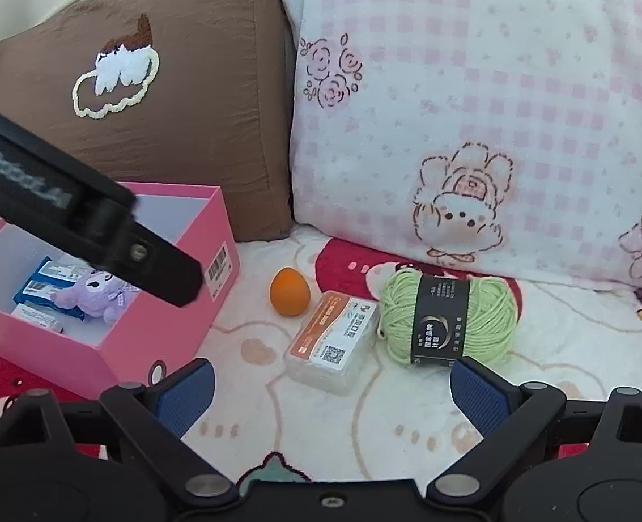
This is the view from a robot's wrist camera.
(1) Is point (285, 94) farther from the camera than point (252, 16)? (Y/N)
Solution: Y
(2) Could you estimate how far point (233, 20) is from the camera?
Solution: 39.1cm
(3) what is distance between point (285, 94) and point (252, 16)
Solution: 10.2cm
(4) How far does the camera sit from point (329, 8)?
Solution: 36.1cm
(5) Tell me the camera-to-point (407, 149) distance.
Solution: 40.6cm
